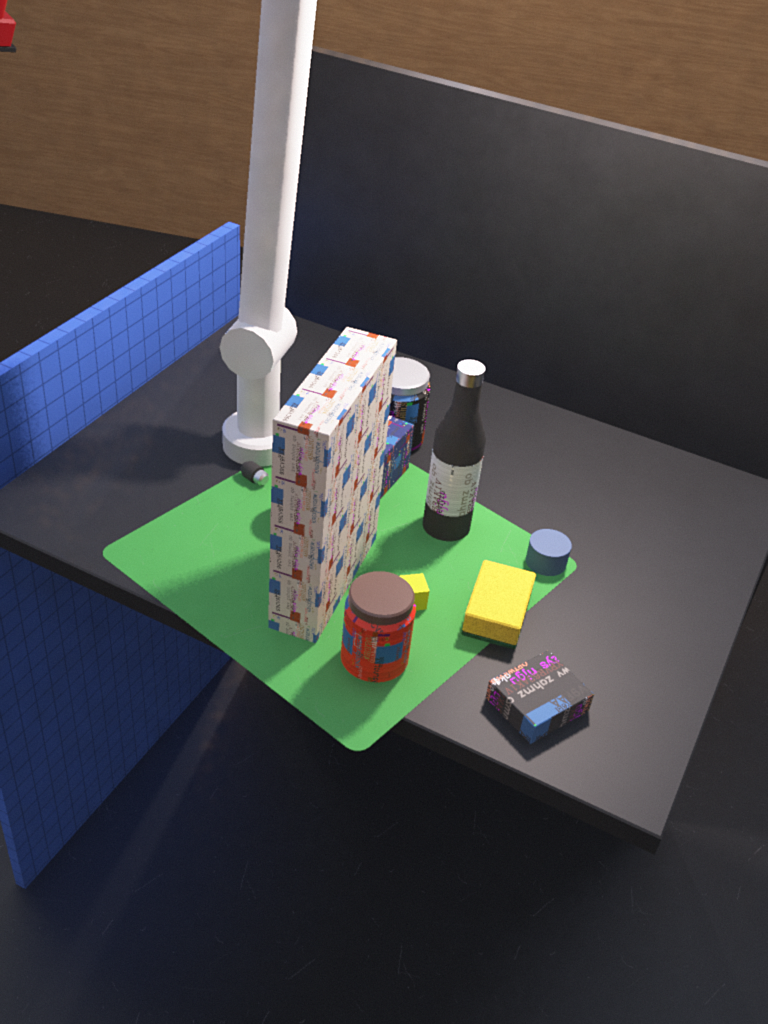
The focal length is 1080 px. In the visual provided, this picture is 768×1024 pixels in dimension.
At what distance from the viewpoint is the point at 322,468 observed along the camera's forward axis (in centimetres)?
101.8

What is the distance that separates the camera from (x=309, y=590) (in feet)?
3.684

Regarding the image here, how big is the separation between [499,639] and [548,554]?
13.9 centimetres

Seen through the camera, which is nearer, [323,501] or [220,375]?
[323,501]

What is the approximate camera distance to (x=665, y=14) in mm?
2972

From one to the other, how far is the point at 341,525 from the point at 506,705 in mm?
252

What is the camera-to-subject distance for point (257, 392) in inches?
52.89

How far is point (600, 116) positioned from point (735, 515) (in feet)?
6.986

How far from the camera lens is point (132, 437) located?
1.426m

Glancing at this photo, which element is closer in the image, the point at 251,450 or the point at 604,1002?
the point at 251,450

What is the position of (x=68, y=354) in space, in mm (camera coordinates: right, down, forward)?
(-413, -206, 1409)

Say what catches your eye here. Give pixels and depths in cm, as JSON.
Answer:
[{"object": "jar", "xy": [378, 626], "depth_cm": 107.9}]

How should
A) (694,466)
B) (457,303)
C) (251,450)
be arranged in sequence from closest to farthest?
(251,450)
(694,466)
(457,303)

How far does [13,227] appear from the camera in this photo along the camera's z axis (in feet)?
12.007

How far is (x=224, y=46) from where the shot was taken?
3283 mm

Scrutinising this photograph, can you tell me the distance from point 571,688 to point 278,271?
0.571 metres

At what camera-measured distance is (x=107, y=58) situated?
3.384m

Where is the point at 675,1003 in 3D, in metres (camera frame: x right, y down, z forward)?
(0.477, 0.804, 1.762)
